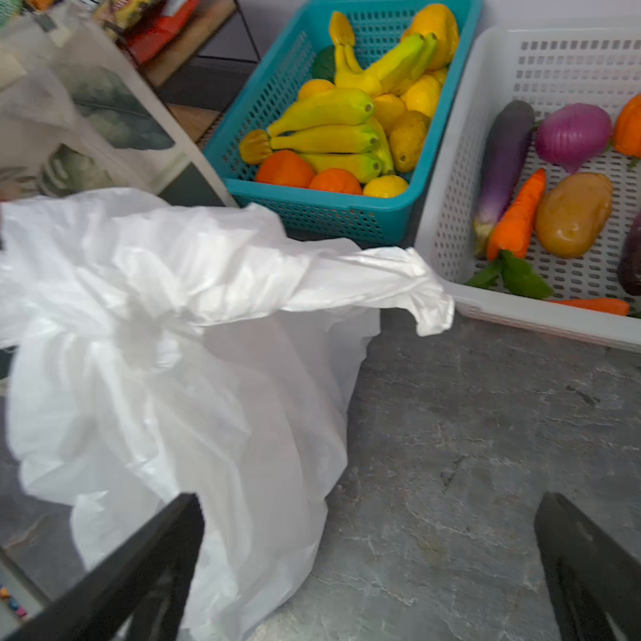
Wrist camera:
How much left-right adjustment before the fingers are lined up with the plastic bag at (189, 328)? 6.9 centimetres to the left
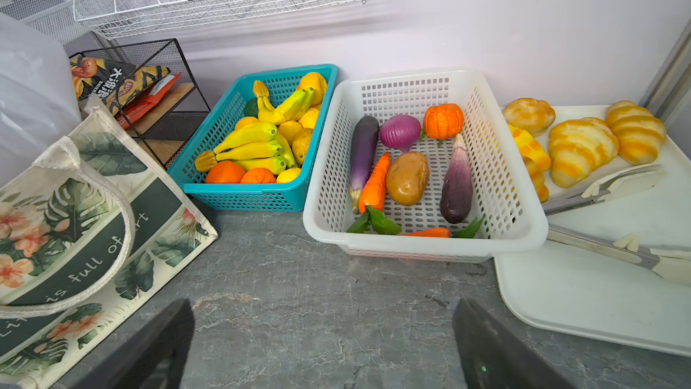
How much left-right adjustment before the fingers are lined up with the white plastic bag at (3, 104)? 32.6 centimetres to the left
